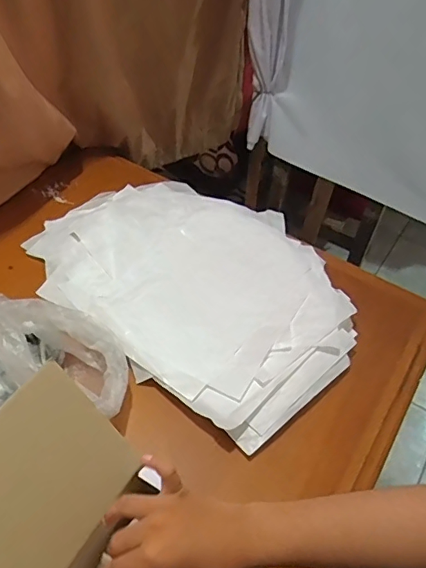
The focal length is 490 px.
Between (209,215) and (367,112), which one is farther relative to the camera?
(367,112)

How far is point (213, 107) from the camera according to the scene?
1203mm

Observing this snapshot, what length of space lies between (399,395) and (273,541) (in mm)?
385

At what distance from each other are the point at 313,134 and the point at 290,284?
31.04 inches

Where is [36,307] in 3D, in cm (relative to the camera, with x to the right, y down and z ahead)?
(-22.1, 2.9, 60.3)

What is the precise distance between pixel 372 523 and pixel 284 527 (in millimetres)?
67

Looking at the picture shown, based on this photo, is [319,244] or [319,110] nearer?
[319,110]

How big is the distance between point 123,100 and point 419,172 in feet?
2.40

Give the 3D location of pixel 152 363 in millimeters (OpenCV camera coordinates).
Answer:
(-83, 107, 658)

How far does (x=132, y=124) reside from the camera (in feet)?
3.51

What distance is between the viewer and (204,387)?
639 mm

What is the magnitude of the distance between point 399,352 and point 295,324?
0.539 feet

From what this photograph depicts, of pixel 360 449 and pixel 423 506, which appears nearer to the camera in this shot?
pixel 423 506

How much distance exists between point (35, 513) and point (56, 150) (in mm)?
710

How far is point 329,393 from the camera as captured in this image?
67.2 cm

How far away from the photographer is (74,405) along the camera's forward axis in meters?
0.44

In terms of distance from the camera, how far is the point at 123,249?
30.99 inches

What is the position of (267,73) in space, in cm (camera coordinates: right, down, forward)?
(11.5, -44.6, 105.3)

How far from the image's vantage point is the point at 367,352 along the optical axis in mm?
728

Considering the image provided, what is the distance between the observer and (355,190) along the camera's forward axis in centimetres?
115.2

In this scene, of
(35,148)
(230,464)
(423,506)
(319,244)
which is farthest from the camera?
(319,244)

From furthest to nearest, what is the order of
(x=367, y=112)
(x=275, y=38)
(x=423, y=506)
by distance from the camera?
1. (x=367, y=112)
2. (x=275, y=38)
3. (x=423, y=506)

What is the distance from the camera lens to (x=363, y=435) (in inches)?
25.60
